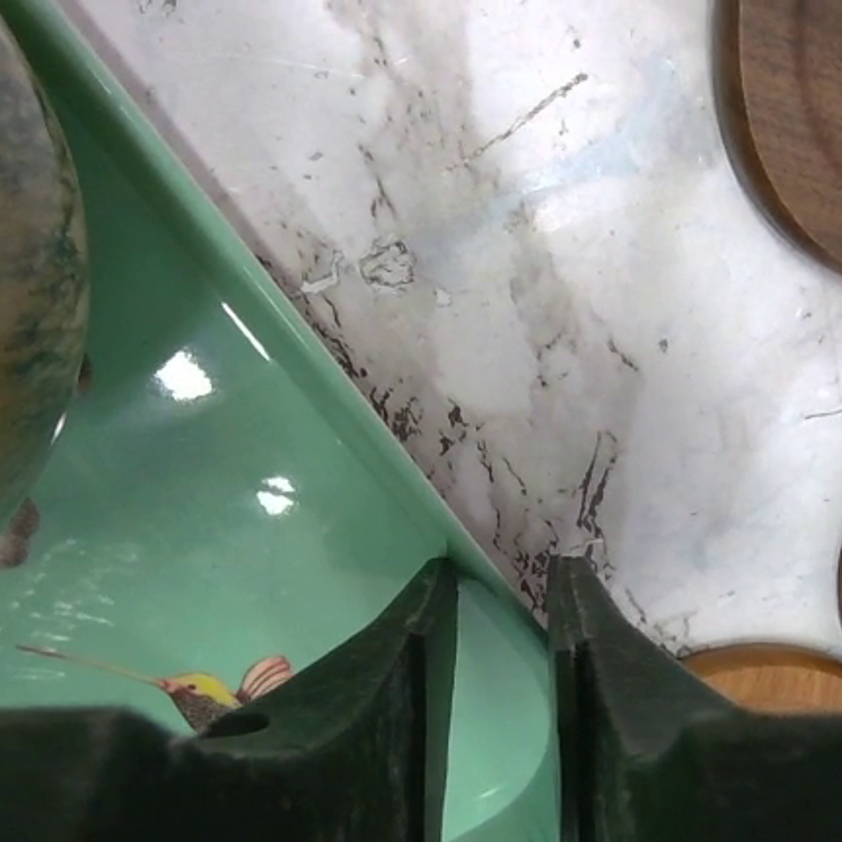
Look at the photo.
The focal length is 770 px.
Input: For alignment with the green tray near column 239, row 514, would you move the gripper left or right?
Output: Left.
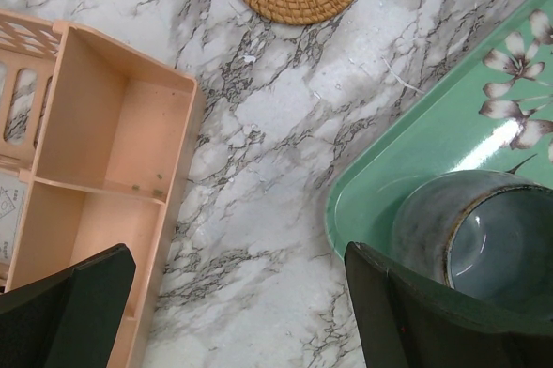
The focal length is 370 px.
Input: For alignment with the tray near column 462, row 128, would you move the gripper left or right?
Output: Right.
